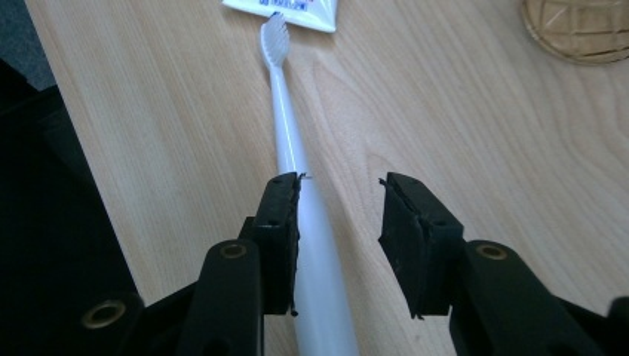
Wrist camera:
Say the depth of the white toothbrush @ x=291, y=140. (in mm) Just the number. 159
What's the distance between the white toothbrush @ x=291, y=140 and the point at x=337, y=18, in mm? Just the number. 74
Can you tell me which is farther away, the point at x=427, y=312 or the point at x=239, y=169? point at x=239, y=169
